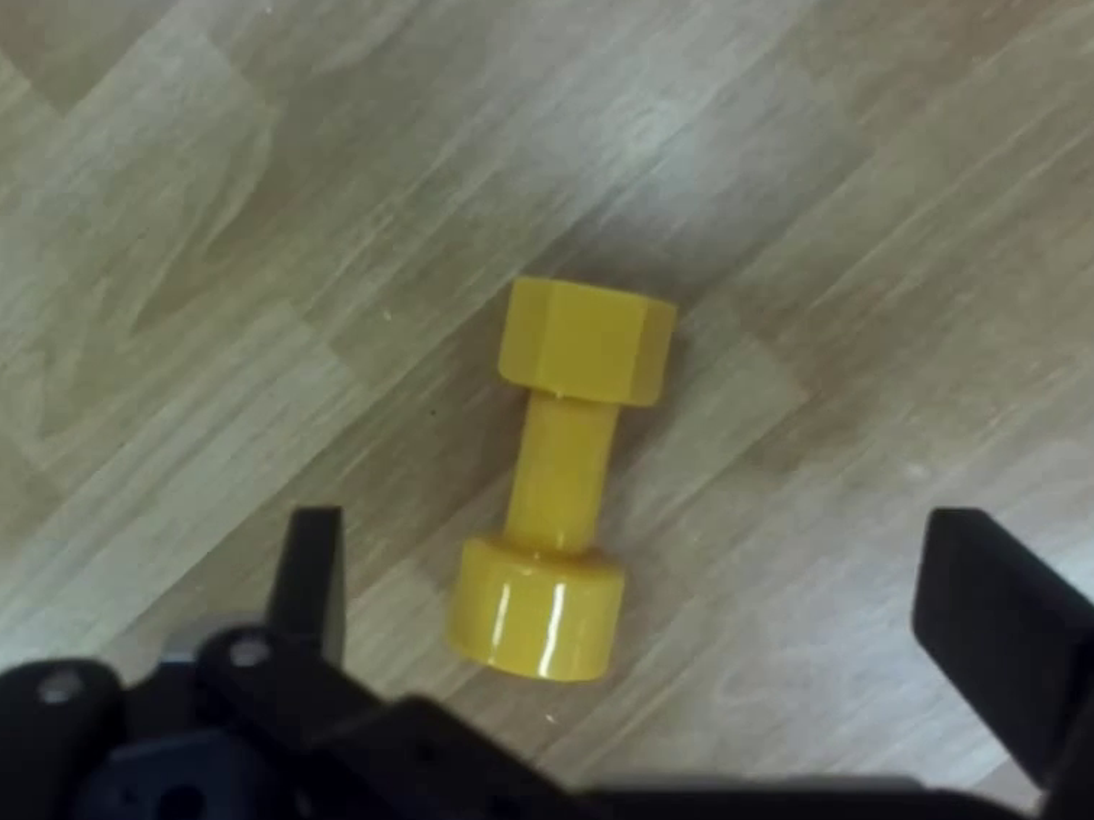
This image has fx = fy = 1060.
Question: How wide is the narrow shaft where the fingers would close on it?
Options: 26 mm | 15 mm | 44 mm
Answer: 15 mm

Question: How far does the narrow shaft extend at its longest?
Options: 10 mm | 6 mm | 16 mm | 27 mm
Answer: 27 mm

